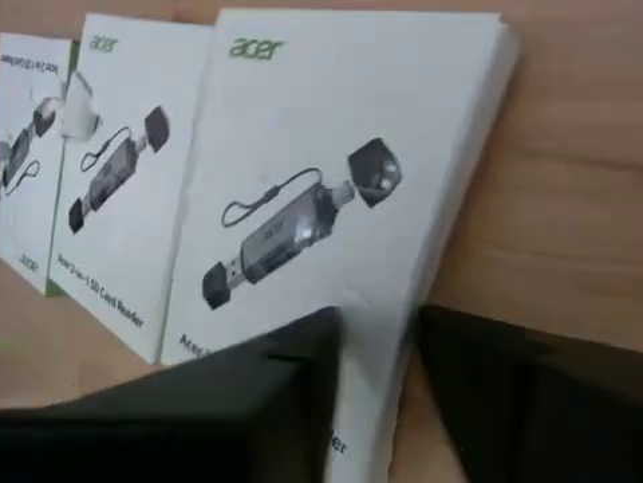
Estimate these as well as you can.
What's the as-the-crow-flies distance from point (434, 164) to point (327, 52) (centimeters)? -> 4.2
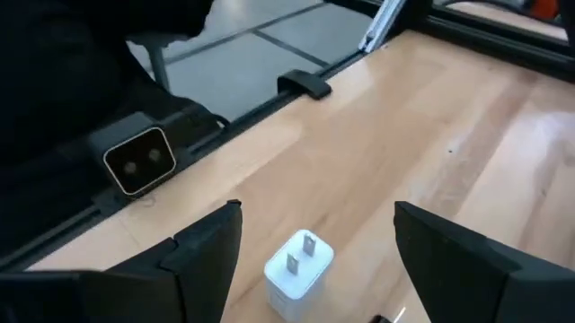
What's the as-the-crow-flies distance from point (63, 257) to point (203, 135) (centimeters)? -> 12.6
